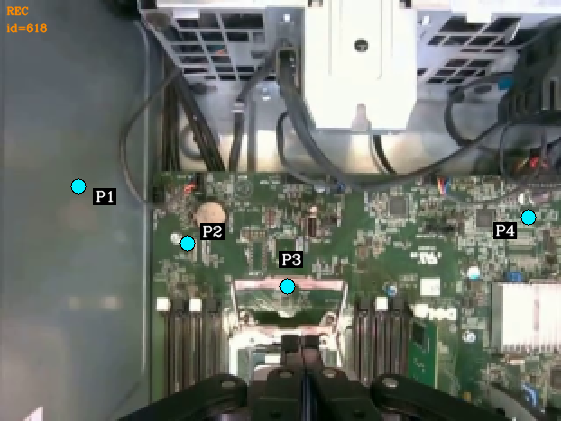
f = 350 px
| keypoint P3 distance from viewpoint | 0.229 meters |
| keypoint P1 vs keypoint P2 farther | keypoint P2 |
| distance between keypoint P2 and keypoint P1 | 0.091 meters |
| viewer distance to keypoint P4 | 0.229 meters |
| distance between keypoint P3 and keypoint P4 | 0.167 meters |
